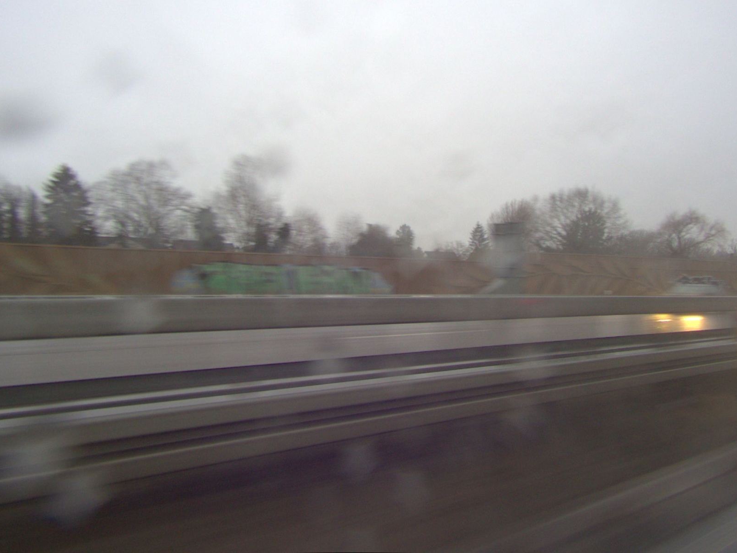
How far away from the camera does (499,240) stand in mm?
27964

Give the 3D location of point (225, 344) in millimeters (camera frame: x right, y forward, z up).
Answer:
(-790, 2472, -362)

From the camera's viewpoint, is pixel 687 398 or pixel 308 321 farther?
pixel 687 398

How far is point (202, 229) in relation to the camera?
5817cm

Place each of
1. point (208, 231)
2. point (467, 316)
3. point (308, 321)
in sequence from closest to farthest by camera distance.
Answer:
point (308, 321), point (467, 316), point (208, 231)

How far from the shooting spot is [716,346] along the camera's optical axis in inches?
206

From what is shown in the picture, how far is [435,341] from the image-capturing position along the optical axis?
3.66m

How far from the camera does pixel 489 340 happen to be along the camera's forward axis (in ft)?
13.4

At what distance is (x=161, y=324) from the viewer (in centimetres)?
230

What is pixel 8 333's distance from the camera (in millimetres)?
1981

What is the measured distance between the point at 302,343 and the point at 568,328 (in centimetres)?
293

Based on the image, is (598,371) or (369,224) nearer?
(598,371)

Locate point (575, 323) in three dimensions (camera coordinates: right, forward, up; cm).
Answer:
(200, 444, -44)

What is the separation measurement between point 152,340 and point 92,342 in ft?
0.87

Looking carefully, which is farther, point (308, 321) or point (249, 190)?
point (249, 190)

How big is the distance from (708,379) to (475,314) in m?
5.16

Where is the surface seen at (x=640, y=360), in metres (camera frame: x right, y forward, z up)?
(2.61, 4.44, -0.78)

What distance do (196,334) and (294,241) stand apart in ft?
191

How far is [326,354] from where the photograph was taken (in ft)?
10.2

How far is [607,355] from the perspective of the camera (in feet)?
13.7

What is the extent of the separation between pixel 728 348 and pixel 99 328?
6434mm

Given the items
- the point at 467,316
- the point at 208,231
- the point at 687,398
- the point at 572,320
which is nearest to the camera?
the point at 467,316

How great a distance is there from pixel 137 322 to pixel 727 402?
6.56 m
